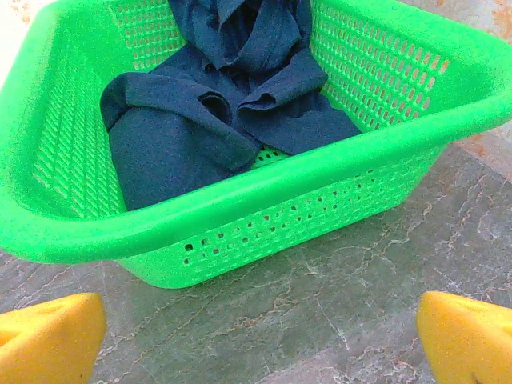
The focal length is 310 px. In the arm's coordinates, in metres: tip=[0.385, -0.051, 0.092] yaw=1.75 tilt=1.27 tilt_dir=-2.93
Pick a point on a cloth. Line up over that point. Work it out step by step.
Cloth: pixel (189, 123)
Going straight down, the gripper lands at: (276, 383)
Offset right in the picture ~ -0.049 m
Offset up in the picture ~ 0.134 m
Picture right, in the arm's axes = (cos(yaw), sin(yaw)) = (cos(1.75), sin(1.75)) = (-0.178, 0.984)
Picture up, in the arm's axes = (-sin(yaw), cos(yaw)) = (-0.984, -0.178)
Move = offset right * picture right + offset up * picture up = -0.049 * (-0.178, 0.984) + 0.134 * (-0.984, -0.178) = (-0.123, -0.072) m
Goal = tip + move = (0.385, -0.051) + (-0.123, -0.072) = (0.262, -0.123) m
Distance to move = sqrt((-0.123)**2 + (-0.072)**2) = 0.143 m
Lined up before moving (within 0.02 m)? 0.143 >= 0.02, so no
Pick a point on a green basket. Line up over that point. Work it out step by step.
Green basket: pixel (404, 66)
Going straight down, the gripper lands at: (276, 383)
Offset right in the picture ~ 0.097 m
Offset up in the picture ~ 0.167 m
Picture right, in the arm's axes = (cos(yaw), sin(yaw)) = (cos(1.75), sin(1.75)) = (-0.178, 0.984)
Picture up, in the arm's axes = (-sin(yaw), cos(yaw)) = (-0.984, -0.178)
Move = offset right * picture right + offset up * picture up = 0.097 * (-0.178, 0.984) + 0.167 * (-0.984, -0.178) = (-0.182, 0.066) m
Goal = tip + move = (0.385, -0.051) + (-0.182, 0.066) = (0.203, 0.015) m
Distance to move = sqrt((-0.182)**2 + 0.066**2) = 0.194 m
Lined up before moving (within 0.02 m)? 0.194 >= 0.02, so no
